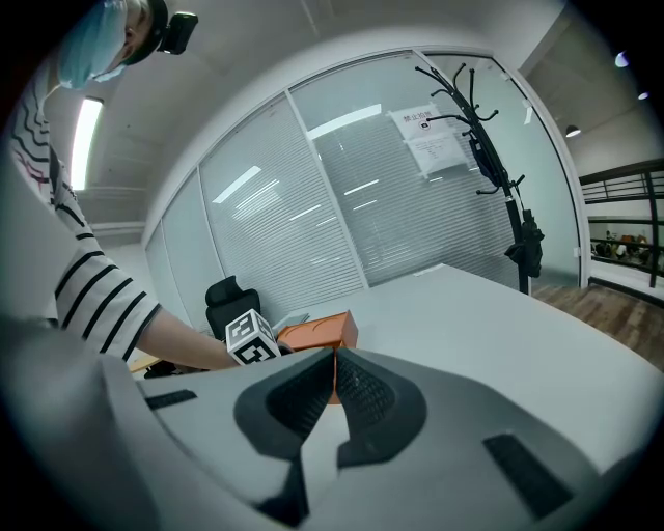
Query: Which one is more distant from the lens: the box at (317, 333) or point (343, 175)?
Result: point (343, 175)
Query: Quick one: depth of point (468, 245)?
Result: 29.8 in
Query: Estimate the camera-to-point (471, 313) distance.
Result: 12.3 in
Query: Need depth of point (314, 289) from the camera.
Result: 39.7 in
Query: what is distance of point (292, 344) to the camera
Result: 15.7 in
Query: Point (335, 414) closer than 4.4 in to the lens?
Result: no
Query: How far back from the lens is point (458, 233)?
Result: 30.1 in
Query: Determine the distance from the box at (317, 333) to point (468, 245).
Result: 37.7 in
